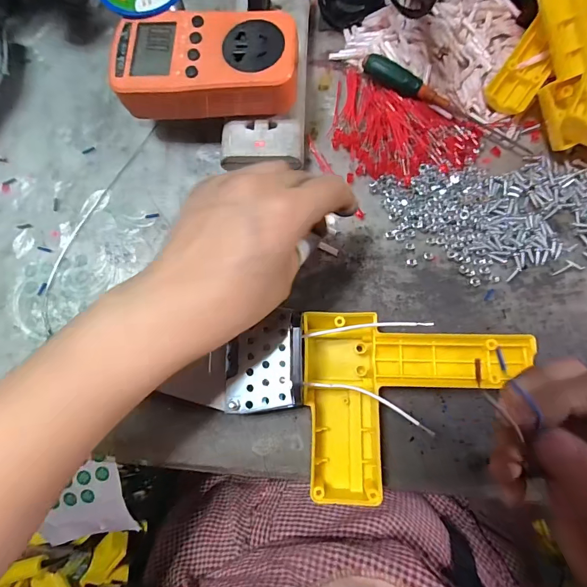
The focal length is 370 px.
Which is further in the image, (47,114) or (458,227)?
(47,114)

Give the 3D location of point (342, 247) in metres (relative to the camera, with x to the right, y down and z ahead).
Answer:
(0.038, -0.035, 0.280)

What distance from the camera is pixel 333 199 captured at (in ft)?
0.607

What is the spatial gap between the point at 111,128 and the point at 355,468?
323 millimetres

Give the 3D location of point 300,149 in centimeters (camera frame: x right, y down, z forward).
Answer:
(0.5, -10.8, 27.1)

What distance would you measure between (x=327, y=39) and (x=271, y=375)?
0.958 ft

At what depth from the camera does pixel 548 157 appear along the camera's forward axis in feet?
0.951

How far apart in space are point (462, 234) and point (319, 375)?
150 mm

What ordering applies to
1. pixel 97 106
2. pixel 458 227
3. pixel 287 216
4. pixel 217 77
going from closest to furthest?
pixel 287 216, pixel 217 77, pixel 458 227, pixel 97 106

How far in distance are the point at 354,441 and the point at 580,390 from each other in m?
0.131

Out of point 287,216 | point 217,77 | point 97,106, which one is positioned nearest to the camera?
point 287,216

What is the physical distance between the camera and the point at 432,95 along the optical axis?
289 mm

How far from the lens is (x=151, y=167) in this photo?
11.63 inches

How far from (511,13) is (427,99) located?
0.397 feet

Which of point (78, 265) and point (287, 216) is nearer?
point (287, 216)

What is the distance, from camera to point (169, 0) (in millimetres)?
254

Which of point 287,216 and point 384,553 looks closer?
point 287,216

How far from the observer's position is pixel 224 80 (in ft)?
0.792

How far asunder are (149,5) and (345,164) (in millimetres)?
177

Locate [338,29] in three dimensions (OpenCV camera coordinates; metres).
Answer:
(0.039, -0.232, 0.318)

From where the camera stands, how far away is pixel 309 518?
32.6cm

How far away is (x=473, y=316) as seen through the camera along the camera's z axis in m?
0.266

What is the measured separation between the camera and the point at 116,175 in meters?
0.296
